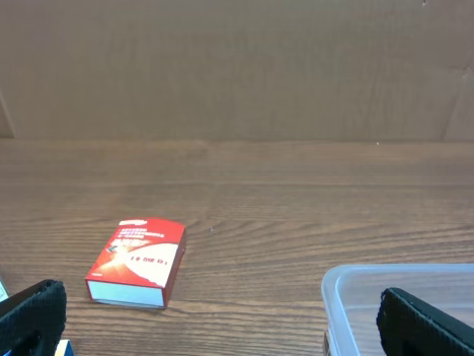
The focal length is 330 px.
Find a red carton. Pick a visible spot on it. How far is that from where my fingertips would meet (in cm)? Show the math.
Where the fingertips would meet: at (217, 300), depth ~ 9.5 cm
Red carton: at (131, 277), depth ~ 28.3 cm
Ahead = object depth - fingertip depth = 28.3 - 9.5 = 18.8 cm
Right of the fingertips ~ -7.7 cm
Down from the fingertips ~ 4.7 cm
Total distance = sqrt(ahead**2 + right**2 + down**2) = sqrt(18.8**2 + (-7.7)**2 + 4.7**2) = 20.9 cm
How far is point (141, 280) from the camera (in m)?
0.28
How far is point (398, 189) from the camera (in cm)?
46.3
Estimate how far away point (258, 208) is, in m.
0.42
